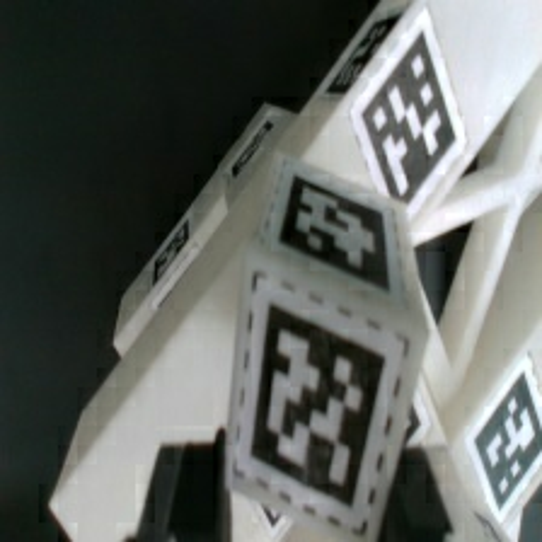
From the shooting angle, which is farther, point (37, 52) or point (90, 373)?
point (90, 373)

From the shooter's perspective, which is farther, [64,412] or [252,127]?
[64,412]

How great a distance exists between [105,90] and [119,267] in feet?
0.163

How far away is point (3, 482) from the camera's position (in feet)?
0.691

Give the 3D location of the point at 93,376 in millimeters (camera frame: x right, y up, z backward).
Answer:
(-97, -33, -206)

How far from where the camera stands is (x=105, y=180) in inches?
7.45

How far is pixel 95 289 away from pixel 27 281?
3.2cm

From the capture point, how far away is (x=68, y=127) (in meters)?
0.183

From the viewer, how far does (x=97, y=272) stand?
197 millimetres

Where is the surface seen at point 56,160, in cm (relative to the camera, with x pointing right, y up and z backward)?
(-10.5, 2.9, -18.5)

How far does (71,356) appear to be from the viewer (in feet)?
0.665

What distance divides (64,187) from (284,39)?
115 mm

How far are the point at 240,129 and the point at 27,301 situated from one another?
0.390 feet

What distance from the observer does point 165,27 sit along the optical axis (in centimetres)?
18.0

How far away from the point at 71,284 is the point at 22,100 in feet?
0.176

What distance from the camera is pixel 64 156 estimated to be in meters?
0.185

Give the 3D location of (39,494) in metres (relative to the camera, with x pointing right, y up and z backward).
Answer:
(-0.132, -0.072, -0.215)

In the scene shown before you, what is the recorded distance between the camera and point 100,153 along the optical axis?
0.187 m

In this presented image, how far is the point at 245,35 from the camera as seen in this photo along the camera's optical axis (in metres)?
0.184
